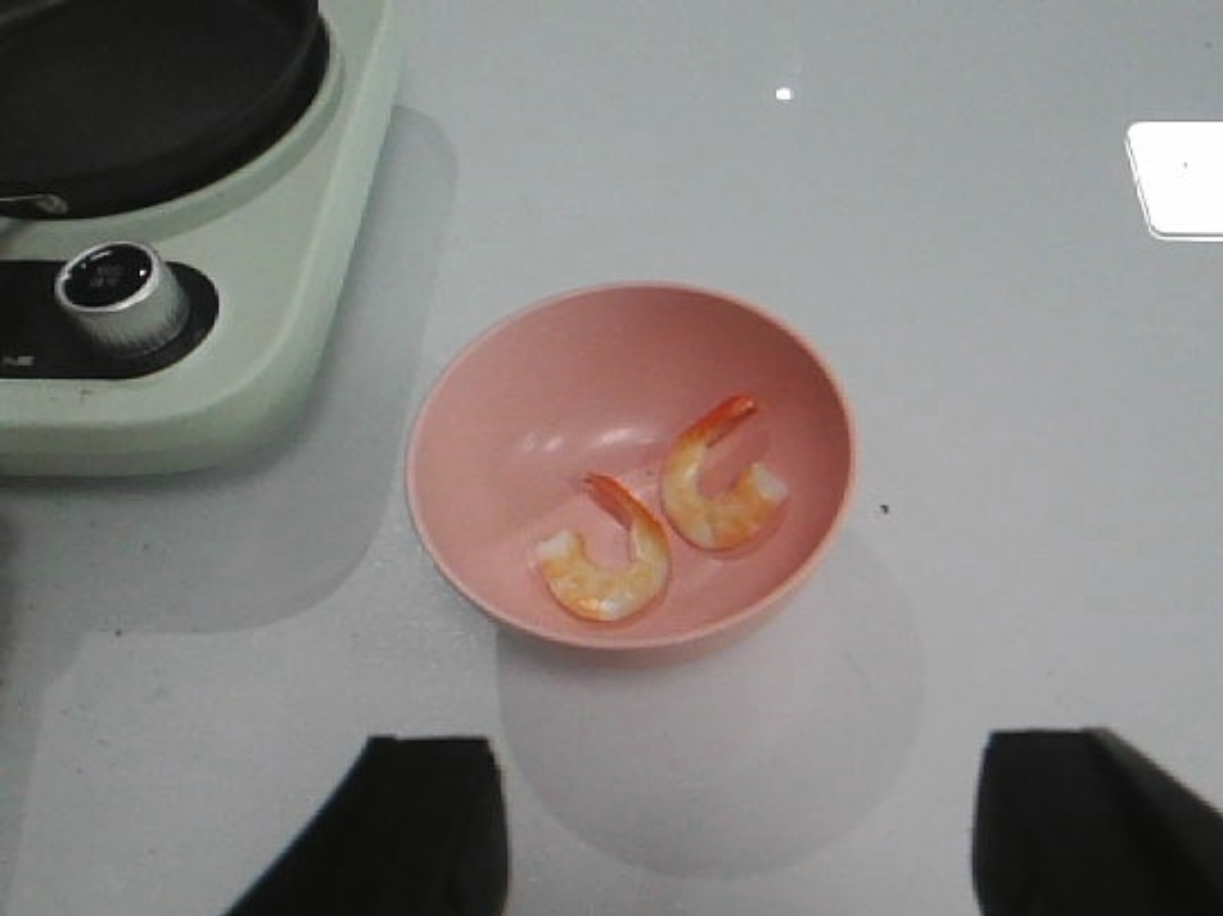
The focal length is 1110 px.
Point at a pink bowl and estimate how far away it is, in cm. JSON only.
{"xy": [583, 382], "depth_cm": 37.7}
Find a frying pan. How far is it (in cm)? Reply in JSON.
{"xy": [132, 100], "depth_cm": 42.4}
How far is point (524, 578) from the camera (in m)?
0.358
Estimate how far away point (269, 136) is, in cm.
40.5
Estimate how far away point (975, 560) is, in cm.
37.6
